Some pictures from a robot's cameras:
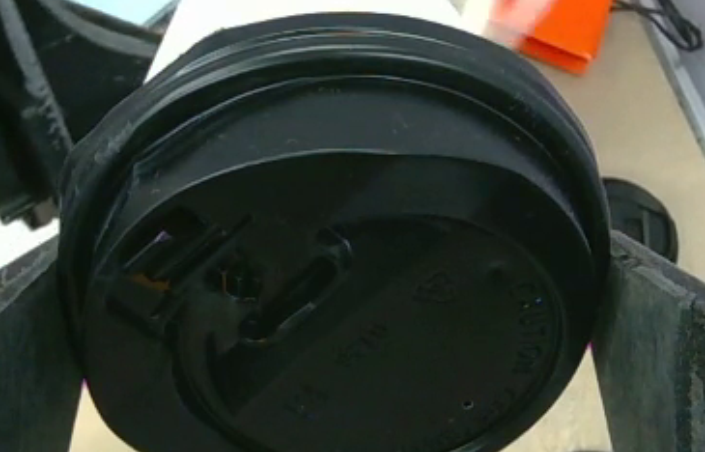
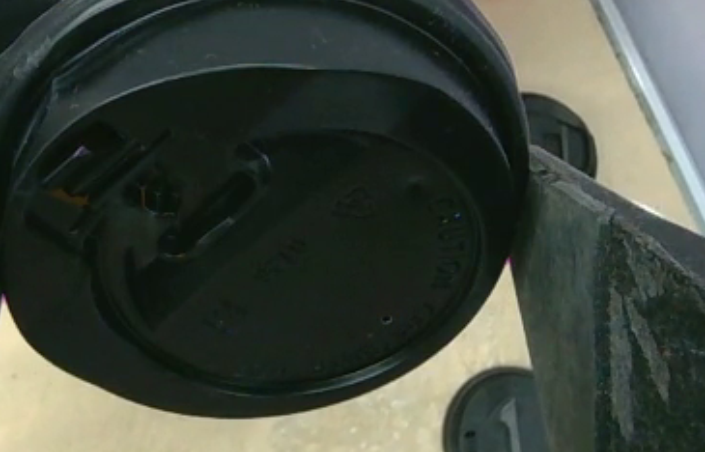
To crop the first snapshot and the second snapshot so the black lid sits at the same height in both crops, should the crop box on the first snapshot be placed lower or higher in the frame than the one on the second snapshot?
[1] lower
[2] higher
[1] lower
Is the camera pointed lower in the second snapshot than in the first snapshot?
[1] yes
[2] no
[1] yes
